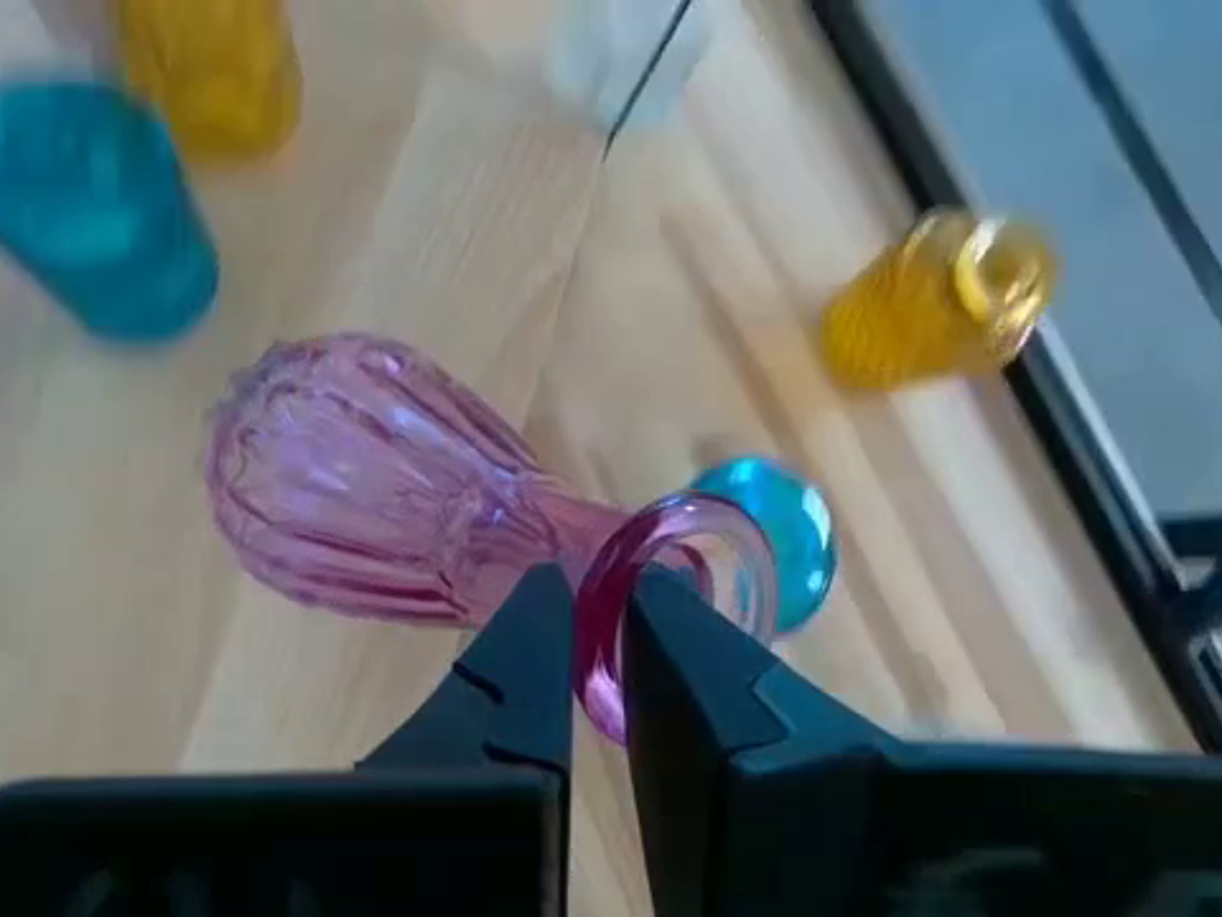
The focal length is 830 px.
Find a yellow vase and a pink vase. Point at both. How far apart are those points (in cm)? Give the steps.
Yellow vase: pixel (210, 59), depth: about 28.4 cm
Pink vase: pixel (390, 510), depth: about 14.6 cm
Gap in the image plane: about 16.8 cm
Depth gap = 28.4 - 14.6 = 13.8 cm
Distance = sqrt(gap in the image plane^2 + depth gap^2) = sqrt(16.8^2 + 13.8^2) = 21.7 cm
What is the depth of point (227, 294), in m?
0.34
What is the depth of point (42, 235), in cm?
24.0
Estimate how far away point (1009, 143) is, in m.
1.53
